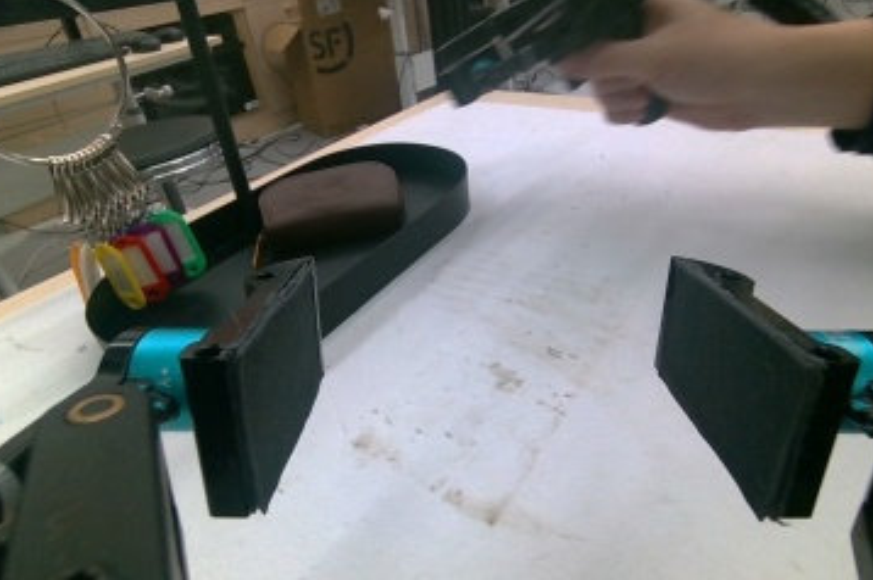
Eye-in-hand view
Estimate depth: the brown leather pouch located at (x=335, y=205). A rough figure will do.
Looks like 39 cm.

the brown leather pouch located at (x=335, y=205), width
A rough figure will do.
About 10 cm across.

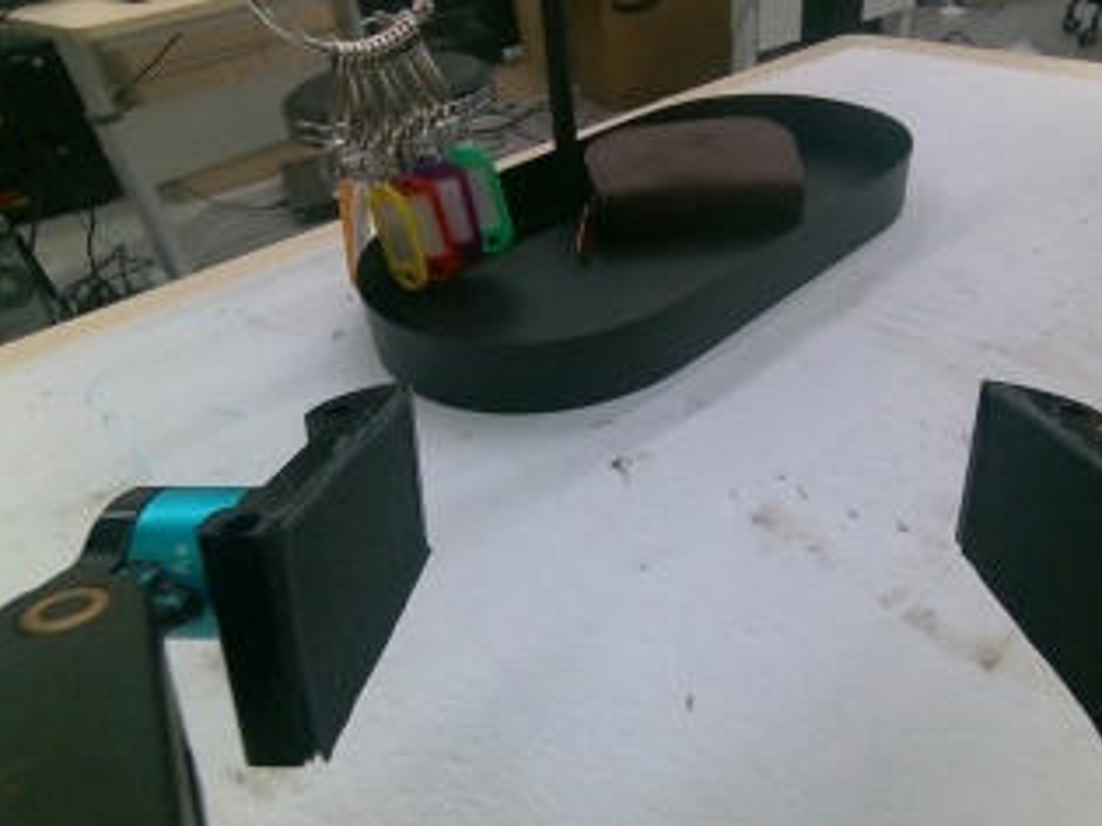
Estimate depth: the brown leather pouch located at (x=694, y=176). A rough figure will do.
Looks like 36 cm.

